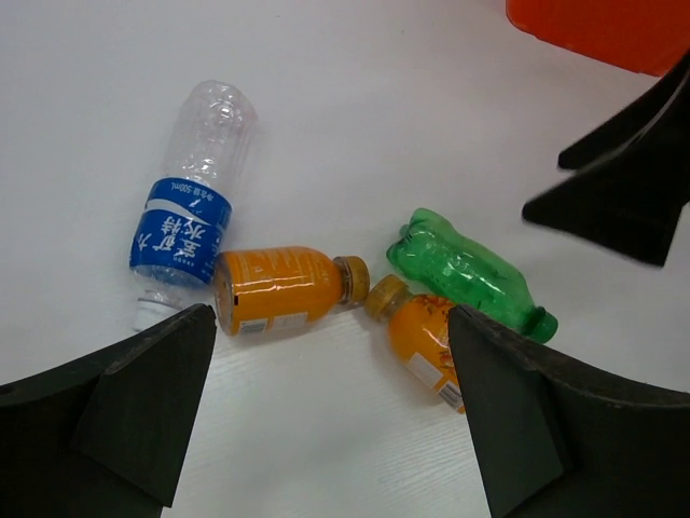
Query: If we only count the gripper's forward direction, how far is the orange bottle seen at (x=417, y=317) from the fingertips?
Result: 0.091 metres
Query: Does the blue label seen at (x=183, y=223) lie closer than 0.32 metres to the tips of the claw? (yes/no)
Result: yes
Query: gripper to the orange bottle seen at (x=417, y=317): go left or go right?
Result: right
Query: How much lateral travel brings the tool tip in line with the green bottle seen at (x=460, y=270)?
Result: right by 0.100 metres
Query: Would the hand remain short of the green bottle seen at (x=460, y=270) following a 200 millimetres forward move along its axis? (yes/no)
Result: no
